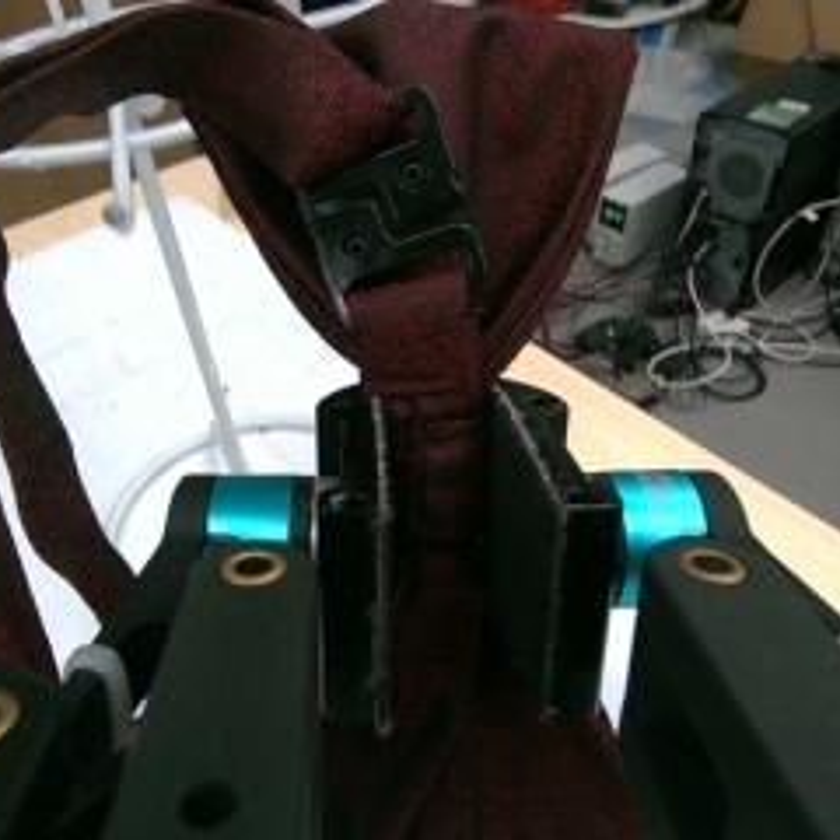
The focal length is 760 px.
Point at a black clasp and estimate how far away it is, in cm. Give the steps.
Location: (386, 211)
Endpoints: (311, 236), (459, 184)
Apparent span = sqrt((459 - 311)**2 + (236 - 184)**2) = 157 px
Physical span ~ 1.9 cm
Distance from the camera = focal length * physical span / apparent span = 760 * 1.9 / 157 = 9.2 cm
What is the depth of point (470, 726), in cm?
9.3
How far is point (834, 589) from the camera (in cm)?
31.2
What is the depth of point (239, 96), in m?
0.089
